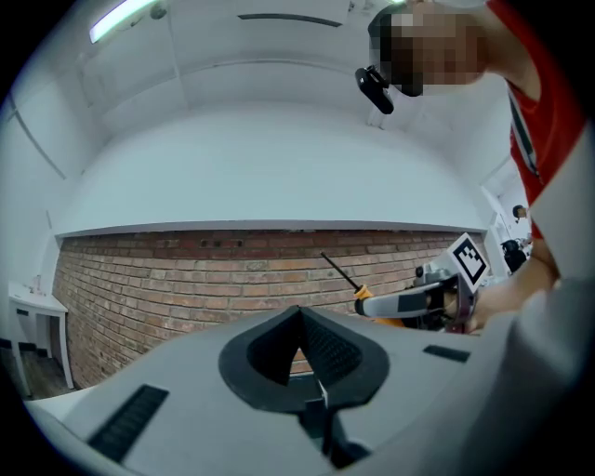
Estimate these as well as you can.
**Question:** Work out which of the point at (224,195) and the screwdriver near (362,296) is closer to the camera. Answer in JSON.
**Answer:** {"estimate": "screwdriver near (362,296)"}

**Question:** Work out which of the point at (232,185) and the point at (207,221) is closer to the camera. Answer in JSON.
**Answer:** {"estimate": "point at (207,221)"}

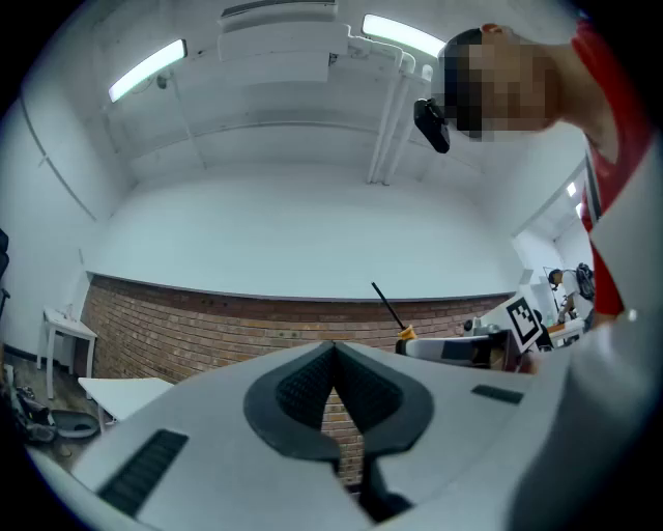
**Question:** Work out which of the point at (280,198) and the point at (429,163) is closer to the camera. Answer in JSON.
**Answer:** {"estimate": "point at (280,198)"}

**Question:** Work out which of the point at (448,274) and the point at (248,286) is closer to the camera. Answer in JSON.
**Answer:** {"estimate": "point at (248,286)"}

